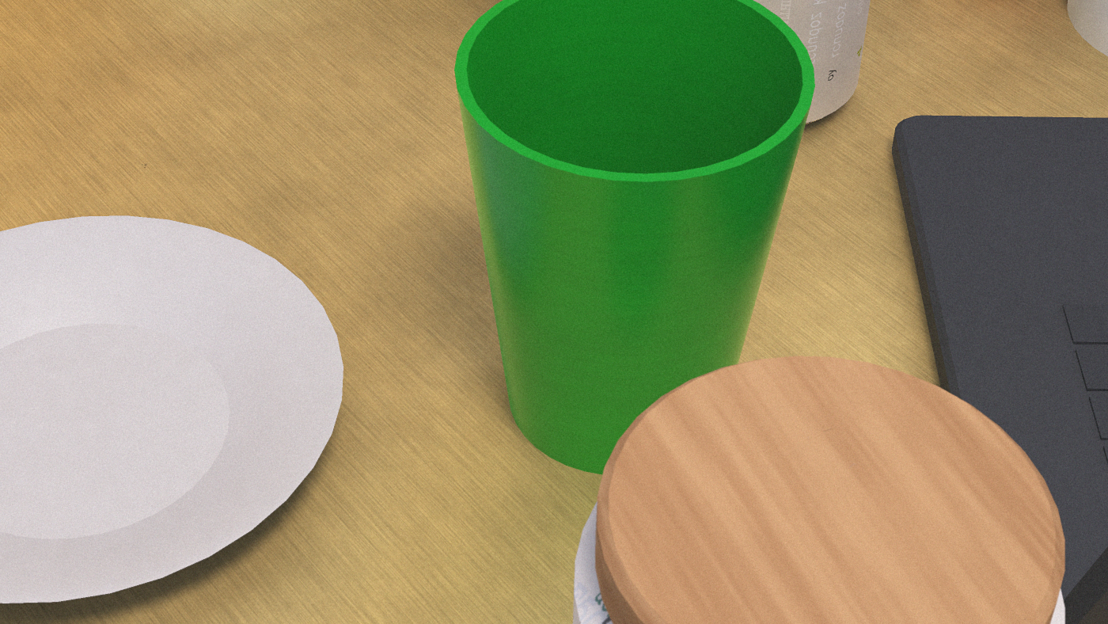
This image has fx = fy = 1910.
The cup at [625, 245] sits 0.456 m from the camera.
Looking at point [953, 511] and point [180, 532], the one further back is point [180, 532].
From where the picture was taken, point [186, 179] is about 0.618 m away.
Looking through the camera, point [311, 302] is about 0.549 m away.
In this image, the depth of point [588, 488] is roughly 0.523 m.
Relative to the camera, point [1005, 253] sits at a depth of 0.579 m.
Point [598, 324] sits 0.479 m from the camera.
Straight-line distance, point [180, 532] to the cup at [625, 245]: 0.140 m.
